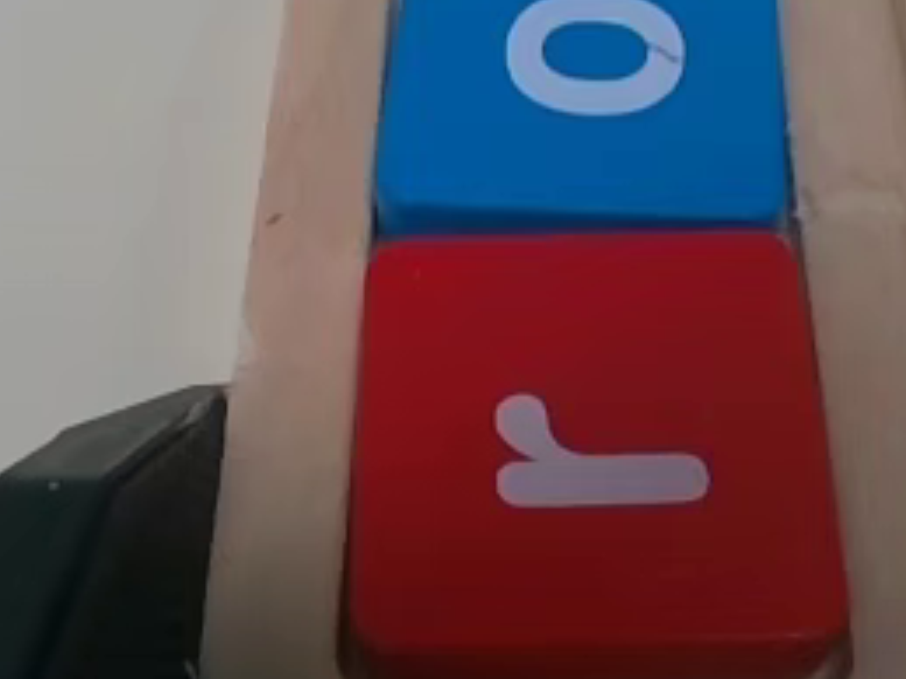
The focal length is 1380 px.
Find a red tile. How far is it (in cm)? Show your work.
Pixel: (666, 554)
Endpoints: (353, 470), (828, 453)
Size in pixels = √((828 - 353)² + (470 - 453)²) = 475 px
Actual size ≈ 3.0 cm
Depth = focal length · actual size / size in pixels = 1380 · 3.0 / 475 = 8.7 cm
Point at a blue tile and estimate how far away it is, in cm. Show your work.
Pixel: (589, 82)
Endpoints: (390, 77), (781, 77)
Size in pixels = 781 - 390 = 391 px
Actual size ≈ 3.0 cm
Depth = focal length · actual size / size in pixels = 1380 · 3.0 / 391 = 10.6 cm
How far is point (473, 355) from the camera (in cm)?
9.2
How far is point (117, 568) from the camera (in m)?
0.076
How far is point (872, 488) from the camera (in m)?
0.093
